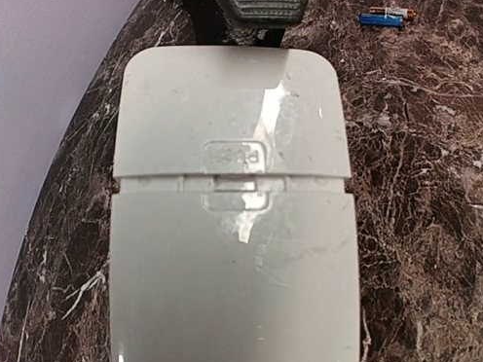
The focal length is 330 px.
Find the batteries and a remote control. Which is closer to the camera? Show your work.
Batteries: at (384, 18), depth ≈ 24.1 cm
Remote control: at (233, 286), depth ≈ 6.7 cm
Depths: 6.7 < 24.1
Closer: remote control
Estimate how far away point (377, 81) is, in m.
0.234
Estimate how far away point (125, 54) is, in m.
0.468
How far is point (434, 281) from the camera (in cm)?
17.1
